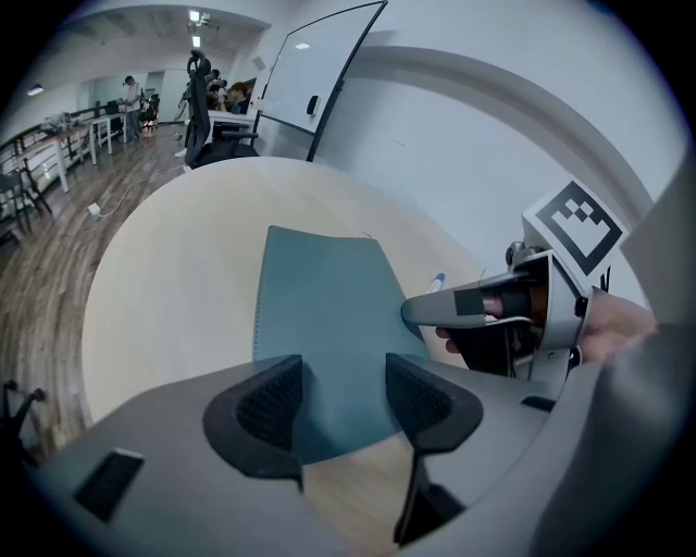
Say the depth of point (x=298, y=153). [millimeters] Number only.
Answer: 1394
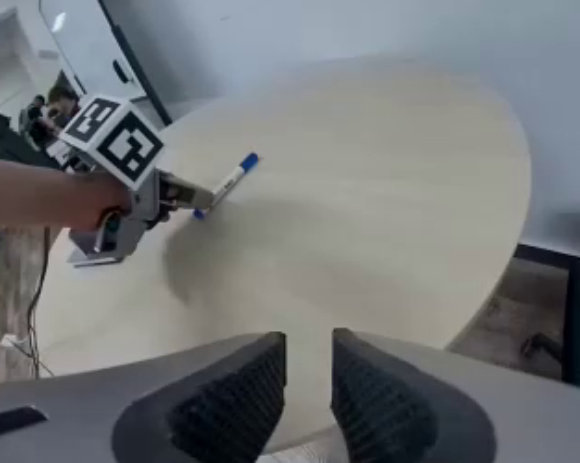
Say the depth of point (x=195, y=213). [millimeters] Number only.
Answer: 425
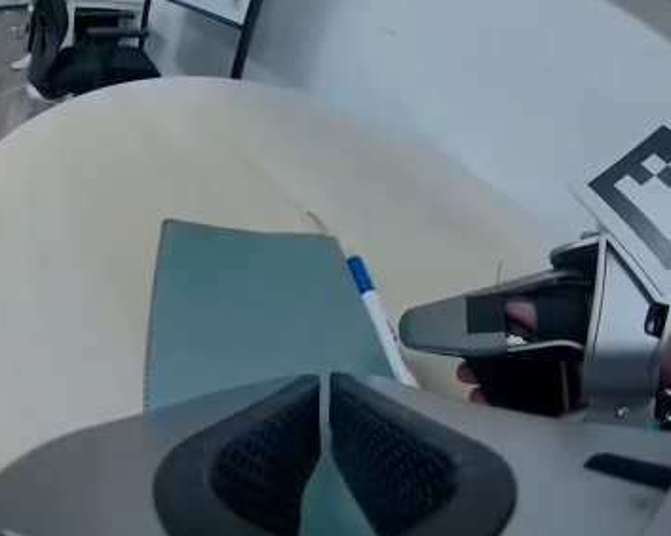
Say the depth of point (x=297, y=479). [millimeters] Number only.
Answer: 93
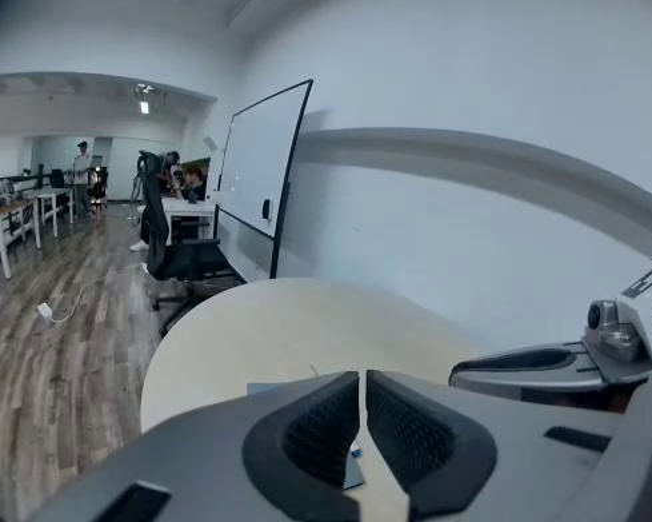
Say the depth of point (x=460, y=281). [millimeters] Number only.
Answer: 777
